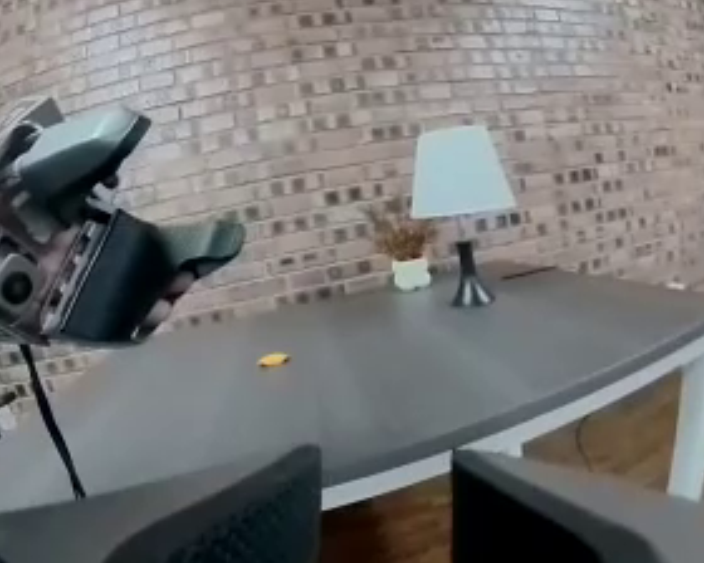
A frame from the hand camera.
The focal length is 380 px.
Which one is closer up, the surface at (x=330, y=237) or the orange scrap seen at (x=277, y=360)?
Between the surface at (x=330, y=237) and the orange scrap seen at (x=277, y=360), the one that comes first in depth is the orange scrap seen at (x=277, y=360).

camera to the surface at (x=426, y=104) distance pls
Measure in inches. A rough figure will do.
The surface at (x=426, y=104) has a depth from the camera of 47 inches.

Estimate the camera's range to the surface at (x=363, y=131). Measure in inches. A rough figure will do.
The camera depth at the surface at (x=363, y=131) is 46 inches.

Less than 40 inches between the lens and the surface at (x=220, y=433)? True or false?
true

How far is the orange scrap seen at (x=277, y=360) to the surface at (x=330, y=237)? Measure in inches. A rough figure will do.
The distance separating the orange scrap seen at (x=277, y=360) and the surface at (x=330, y=237) is roughly 25 inches.

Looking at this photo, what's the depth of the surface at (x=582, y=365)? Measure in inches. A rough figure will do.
Judging by eye, the surface at (x=582, y=365) is 16 inches from the camera.

